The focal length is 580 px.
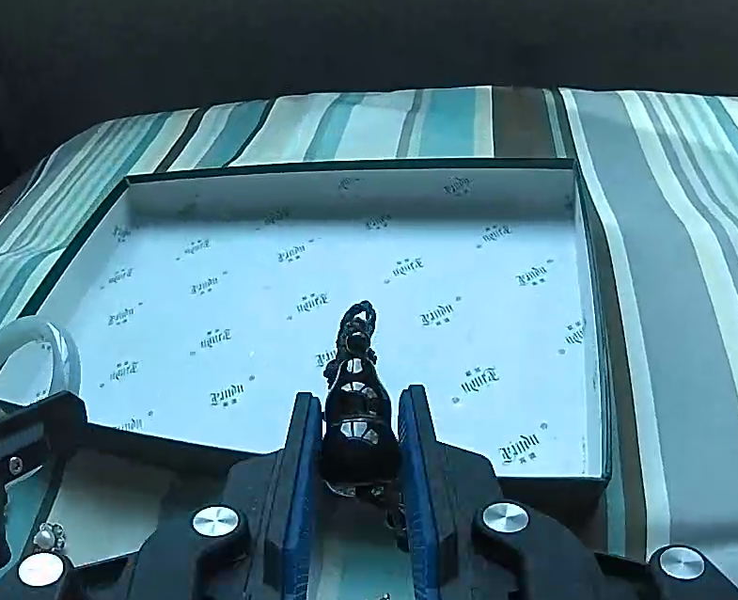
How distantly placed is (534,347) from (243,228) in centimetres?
22.2

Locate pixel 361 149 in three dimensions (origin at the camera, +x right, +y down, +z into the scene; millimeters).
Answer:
(-6, -122, 454)

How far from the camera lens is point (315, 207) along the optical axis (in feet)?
1.306

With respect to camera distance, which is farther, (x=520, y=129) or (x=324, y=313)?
(x=520, y=129)

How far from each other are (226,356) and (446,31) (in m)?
0.596

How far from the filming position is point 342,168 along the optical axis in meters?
0.379

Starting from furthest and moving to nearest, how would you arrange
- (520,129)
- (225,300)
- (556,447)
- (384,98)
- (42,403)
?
1. (384,98)
2. (520,129)
3. (225,300)
4. (556,447)
5. (42,403)

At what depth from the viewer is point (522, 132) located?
1.522 feet

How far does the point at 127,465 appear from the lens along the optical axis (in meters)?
0.277

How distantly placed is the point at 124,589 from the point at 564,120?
0.493 metres

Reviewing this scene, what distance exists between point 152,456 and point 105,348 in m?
0.108

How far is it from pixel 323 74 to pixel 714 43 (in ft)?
1.899

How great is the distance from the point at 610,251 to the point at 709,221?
0.084 m

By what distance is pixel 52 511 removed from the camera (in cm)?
26.2

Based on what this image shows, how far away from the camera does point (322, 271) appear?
35.6 centimetres

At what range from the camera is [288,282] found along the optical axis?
1.166 feet

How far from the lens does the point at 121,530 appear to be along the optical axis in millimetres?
251

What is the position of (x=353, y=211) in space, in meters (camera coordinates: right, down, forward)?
(-0.011, -0.061, 0.391)

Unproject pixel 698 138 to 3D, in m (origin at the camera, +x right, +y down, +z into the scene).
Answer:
(0.285, -0.135, 0.423)

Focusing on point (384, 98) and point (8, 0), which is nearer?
point (384, 98)

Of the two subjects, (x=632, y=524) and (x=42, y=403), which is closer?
(x=42, y=403)

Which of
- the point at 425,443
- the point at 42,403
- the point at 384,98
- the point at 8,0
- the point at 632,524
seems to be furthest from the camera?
the point at 8,0

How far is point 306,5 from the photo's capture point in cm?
71.7
